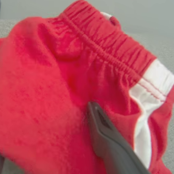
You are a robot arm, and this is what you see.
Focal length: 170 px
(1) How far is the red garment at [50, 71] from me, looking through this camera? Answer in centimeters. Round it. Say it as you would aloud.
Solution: ten centimetres
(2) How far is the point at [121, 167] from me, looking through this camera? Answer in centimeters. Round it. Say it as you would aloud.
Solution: seven centimetres
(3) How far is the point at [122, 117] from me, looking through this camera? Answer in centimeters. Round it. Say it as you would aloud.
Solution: ten centimetres
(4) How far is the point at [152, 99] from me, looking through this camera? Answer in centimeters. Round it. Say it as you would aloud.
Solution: ten centimetres
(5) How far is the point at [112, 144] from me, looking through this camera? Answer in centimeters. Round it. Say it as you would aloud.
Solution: eight centimetres
